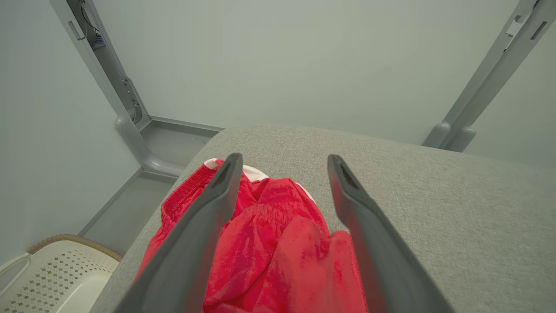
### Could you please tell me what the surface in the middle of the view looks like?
It is a grey, finely speckled surface with a curved edge.

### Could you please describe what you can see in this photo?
A crumpled red piece of fabric with some white edging lies on a grey surface, with two dark gripper fingers reaching over it. Part of a cream-coloured basket with holes is visible at the lower left. Pale panels and grey metal posts stand in the background.

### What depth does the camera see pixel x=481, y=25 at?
0.390 metres from the camera.

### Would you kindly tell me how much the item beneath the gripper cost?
I'm sorry, but its price can't be told from this photo.

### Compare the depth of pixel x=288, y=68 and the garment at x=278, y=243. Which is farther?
pixel x=288, y=68

